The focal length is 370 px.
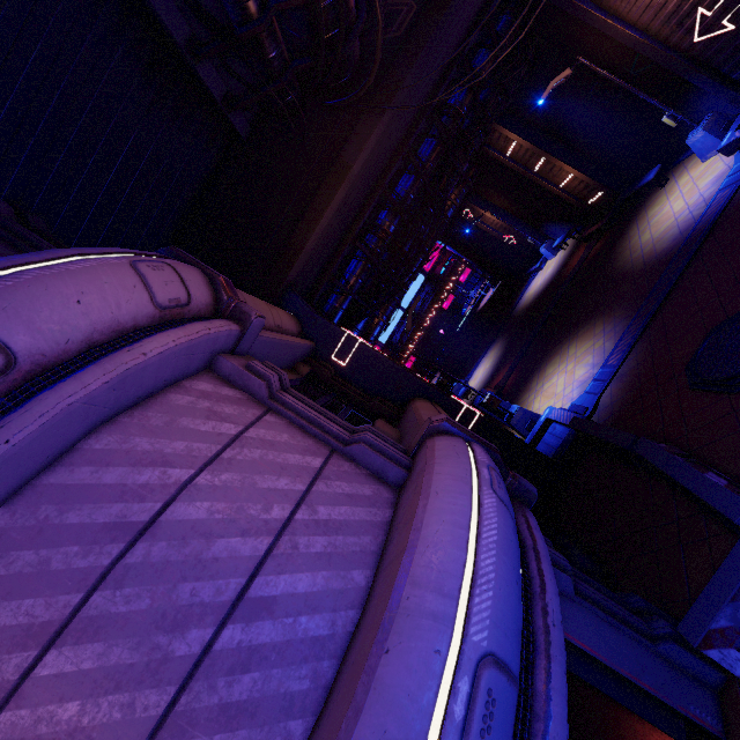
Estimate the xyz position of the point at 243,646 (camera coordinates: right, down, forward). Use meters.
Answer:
(-1.00, 2.19, 2.93)

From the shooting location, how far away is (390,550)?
363cm

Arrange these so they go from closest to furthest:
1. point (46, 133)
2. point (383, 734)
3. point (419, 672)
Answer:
1. point (383, 734)
2. point (419, 672)
3. point (46, 133)

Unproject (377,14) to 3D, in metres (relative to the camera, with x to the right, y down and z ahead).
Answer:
(0.13, -5.97, 6.21)

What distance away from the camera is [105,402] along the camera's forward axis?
3418 mm

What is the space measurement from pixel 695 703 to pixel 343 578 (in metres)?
4.76

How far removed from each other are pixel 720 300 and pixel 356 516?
9883 mm

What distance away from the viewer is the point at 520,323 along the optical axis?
23625mm

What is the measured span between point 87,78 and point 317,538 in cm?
842

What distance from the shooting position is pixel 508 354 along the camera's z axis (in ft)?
72.8

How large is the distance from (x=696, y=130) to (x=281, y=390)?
1670 cm

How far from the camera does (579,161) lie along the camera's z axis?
18094 mm

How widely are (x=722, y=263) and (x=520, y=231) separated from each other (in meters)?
18.1

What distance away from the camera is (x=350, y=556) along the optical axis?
3.68m

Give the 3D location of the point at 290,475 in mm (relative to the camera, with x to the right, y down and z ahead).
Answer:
(-877, 1172, 4098)

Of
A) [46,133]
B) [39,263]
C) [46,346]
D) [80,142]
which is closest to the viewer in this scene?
[46,346]

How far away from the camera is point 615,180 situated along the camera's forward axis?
18016mm

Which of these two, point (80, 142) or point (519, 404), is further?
point (519, 404)

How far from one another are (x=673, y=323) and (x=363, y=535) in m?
10.2

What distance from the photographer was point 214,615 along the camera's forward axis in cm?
299

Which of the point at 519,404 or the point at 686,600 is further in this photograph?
the point at 519,404

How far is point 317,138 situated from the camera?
9.97 meters
